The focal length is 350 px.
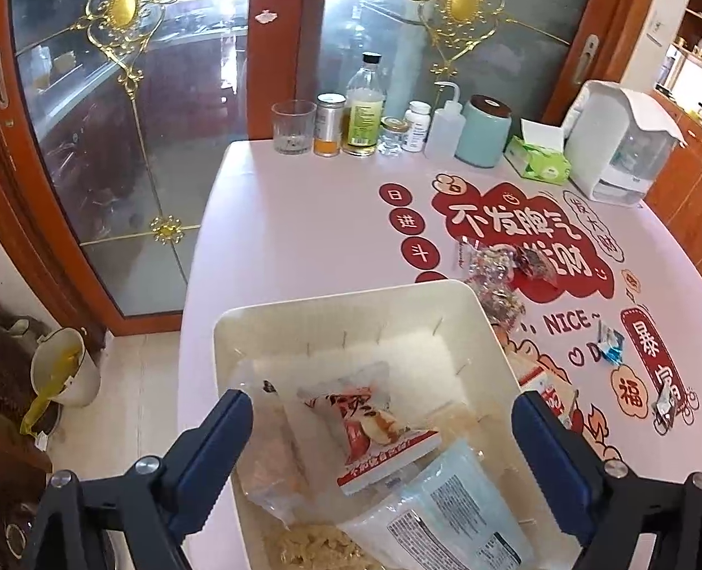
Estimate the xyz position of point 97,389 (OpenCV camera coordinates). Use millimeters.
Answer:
(-910, 353, 946)

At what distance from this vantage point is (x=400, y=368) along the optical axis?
0.359m

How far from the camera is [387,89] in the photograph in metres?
0.623

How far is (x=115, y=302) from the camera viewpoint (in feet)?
3.247

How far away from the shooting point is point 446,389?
13.67 inches

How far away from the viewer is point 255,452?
207 millimetres

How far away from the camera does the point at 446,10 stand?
1.609 ft

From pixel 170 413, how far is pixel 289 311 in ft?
3.054

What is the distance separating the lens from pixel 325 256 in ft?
1.493

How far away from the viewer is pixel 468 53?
1.881 ft

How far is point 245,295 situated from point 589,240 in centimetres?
62.8

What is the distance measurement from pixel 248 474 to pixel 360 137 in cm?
57.0

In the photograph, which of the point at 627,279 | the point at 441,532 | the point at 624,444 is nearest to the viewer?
the point at 441,532

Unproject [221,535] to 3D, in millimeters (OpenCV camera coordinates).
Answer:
(-120, 217, 231)

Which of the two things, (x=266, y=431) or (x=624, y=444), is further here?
(x=624, y=444)

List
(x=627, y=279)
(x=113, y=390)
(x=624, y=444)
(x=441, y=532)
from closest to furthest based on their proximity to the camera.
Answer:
(x=441, y=532), (x=624, y=444), (x=627, y=279), (x=113, y=390)

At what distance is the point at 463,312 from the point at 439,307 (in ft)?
0.085

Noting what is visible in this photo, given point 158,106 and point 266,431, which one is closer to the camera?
point 266,431

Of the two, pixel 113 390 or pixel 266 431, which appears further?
pixel 113 390

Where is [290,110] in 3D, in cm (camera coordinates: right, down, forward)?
(-12.0, -33.1, 59.5)

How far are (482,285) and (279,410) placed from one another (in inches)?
12.10

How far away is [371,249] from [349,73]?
0.387 m

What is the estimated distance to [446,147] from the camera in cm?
63.8
